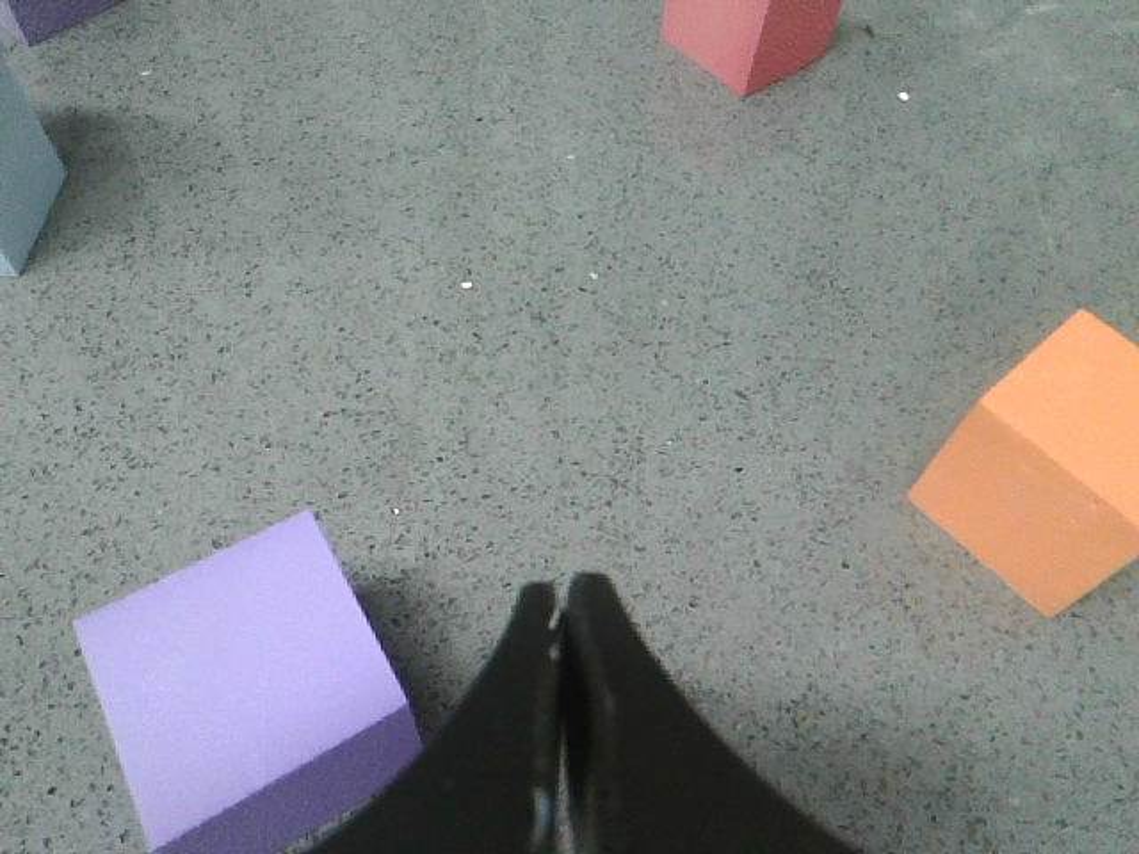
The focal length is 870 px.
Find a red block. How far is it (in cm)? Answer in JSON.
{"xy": [753, 43], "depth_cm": 41.5}
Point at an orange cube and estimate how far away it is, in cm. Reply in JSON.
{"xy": [1034, 479], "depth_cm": 26.6}
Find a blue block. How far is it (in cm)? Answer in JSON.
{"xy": [32, 173], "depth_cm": 35.4}
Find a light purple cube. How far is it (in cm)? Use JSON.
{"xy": [251, 694], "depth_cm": 20.8}
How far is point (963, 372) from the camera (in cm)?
34.8
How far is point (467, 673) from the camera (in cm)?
27.2
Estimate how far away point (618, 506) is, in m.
0.306
